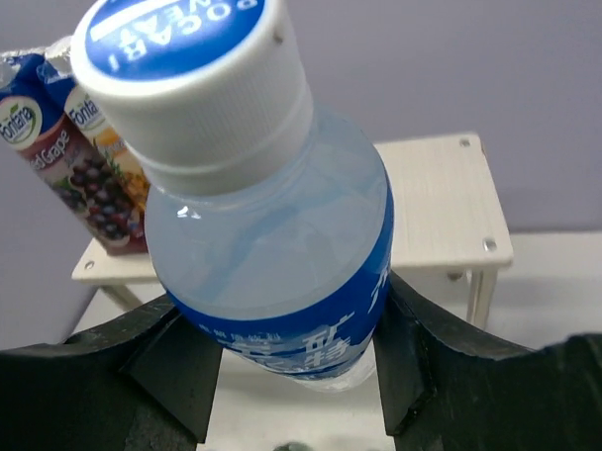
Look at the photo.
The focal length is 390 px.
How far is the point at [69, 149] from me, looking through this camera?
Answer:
The camera is separated from the point at [69, 149] by 36.6 cm.
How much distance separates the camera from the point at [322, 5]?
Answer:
The distance between the lens and the point at [322, 5] is 51.3 cm.
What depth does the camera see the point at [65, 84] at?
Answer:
The distance from the camera to the point at [65, 84] is 31.3 cm.
